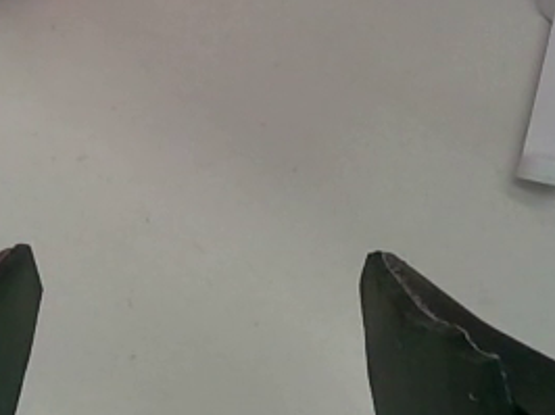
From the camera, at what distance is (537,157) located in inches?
19.96

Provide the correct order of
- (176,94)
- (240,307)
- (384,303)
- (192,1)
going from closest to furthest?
(384,303), (240,307), (176,94), (192,1)

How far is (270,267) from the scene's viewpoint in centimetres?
48.9

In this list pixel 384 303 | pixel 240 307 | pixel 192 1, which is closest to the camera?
pixel 384 303

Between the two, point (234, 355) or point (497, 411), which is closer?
point (497, 411)

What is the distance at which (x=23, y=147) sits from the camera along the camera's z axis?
0.535 m

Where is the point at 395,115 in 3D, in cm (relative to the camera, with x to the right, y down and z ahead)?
(7.8, -6.2, 55.2)

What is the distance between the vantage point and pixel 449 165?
530 millimetres

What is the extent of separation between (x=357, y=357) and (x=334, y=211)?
96 mm

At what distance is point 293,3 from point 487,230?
0.229 m

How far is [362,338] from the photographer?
0.465 metres

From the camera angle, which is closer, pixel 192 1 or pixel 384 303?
pixel 384 303

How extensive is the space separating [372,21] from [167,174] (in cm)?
19.5

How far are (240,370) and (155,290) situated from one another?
0.070 meters

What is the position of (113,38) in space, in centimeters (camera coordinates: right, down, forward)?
(-12.0, -12.4, 58.9)

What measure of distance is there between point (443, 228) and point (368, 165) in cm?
6.3

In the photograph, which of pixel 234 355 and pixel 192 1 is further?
pixel 192 1

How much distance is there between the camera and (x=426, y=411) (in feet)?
0.358

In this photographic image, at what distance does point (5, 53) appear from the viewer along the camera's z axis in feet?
1.905

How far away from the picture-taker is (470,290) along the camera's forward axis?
0.482 meters

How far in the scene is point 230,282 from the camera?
484mm

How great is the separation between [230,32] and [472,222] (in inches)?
8.74

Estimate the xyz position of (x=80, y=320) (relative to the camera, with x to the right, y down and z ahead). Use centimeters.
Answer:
(-11.4, 6.5, 46.9)
